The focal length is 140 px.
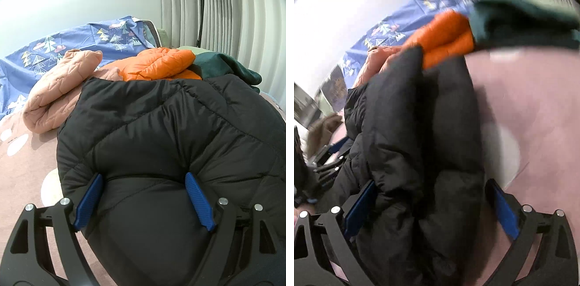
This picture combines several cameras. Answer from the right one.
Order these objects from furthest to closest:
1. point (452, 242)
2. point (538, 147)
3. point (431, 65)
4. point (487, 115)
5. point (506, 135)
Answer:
point (431, 65) > point (487, 115) > point (506, 135) > point (538, 147) > point (452, 242)

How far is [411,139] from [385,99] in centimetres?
3.9

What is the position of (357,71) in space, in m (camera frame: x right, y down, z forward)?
(-0.698, -0.642, 0.932)

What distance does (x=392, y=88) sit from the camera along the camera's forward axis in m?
0.097

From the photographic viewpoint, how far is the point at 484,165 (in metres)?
0.116

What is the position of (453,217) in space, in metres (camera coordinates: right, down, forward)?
(0.011, 0.048, 0.078)

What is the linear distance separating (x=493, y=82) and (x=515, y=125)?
71mm

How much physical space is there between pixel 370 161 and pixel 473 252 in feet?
0.371

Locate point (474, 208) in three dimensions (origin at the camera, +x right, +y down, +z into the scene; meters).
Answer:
(0.026, 0.044, 0.081)

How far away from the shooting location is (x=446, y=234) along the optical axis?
2.89 inches

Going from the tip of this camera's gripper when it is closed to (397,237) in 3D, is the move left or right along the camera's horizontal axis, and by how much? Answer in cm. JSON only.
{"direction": "left", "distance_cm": 2.3}

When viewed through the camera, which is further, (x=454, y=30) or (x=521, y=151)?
(x=454, y=30)

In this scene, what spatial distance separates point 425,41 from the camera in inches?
9.34

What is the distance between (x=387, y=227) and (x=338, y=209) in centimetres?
3.6

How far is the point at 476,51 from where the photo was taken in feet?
0.735

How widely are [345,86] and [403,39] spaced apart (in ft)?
2.444

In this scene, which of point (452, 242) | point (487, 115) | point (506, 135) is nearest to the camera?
point (452, 242)

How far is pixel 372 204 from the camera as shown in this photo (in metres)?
0.091

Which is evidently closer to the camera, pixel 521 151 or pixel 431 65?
pixel 521 151

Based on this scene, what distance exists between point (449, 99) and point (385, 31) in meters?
1.138

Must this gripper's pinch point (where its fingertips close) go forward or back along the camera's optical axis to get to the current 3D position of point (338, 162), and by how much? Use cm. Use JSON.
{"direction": "forward", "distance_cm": 2.5}

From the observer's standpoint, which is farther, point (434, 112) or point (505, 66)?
point (505, 66)

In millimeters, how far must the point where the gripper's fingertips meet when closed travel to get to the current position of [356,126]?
158

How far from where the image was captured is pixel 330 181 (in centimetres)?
13.6

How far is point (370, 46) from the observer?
0.826 m

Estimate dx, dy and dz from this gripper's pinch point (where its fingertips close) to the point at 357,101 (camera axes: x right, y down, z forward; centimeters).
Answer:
(-14.0, -11.4, 8.1)

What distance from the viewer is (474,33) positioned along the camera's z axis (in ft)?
0.637
